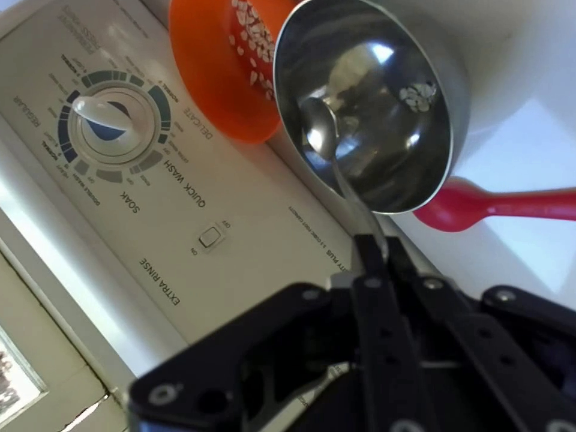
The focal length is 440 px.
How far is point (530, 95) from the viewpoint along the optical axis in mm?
229

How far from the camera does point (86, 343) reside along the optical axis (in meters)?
0.493

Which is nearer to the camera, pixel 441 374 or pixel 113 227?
pixel 441 374

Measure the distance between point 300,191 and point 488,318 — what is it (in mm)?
259

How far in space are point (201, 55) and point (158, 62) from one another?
0.137ft

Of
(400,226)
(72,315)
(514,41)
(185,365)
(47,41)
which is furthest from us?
(72,315)

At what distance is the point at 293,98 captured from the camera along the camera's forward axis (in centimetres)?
26.3

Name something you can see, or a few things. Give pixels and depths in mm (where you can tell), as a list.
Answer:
- silver bowl [459, 114]
- silver spoon [348, 191]
- red spoon [567, 203]: 233 mm
- orange bowl [195, 78]: 353 mm

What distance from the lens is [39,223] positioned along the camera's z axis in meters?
0.335

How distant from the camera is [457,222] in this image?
28.3cm

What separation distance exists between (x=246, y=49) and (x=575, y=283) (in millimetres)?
281

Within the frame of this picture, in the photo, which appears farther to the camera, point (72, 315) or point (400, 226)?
point (72, 315)

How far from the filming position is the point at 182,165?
13.86 inches

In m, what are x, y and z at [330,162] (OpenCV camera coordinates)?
(0.025, -0.031, 0.256)

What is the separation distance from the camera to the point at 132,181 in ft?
1.147

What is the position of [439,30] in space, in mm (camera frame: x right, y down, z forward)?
(81, -100, 236)

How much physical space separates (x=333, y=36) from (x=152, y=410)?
0.721ft

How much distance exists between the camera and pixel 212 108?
357mm
